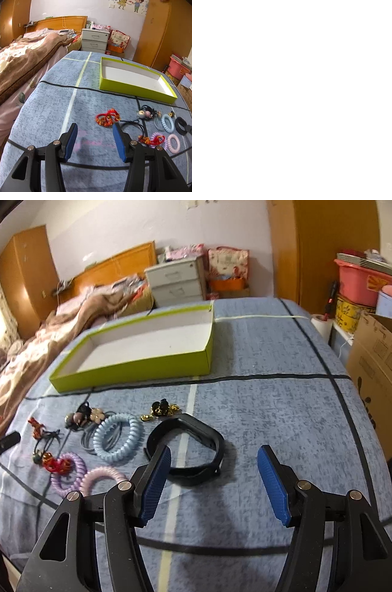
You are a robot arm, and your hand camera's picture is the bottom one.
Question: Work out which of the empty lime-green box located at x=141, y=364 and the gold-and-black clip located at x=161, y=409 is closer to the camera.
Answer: the gold-and-black clip

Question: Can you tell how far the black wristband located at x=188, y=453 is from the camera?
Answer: roughly 14.6 cm

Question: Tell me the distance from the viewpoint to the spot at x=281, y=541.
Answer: roughly 8.2 cm

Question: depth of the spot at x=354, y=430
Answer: roughly 11.9 cm

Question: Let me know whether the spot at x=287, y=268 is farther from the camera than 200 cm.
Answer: no

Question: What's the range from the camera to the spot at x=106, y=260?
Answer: roughly 136.2 cm

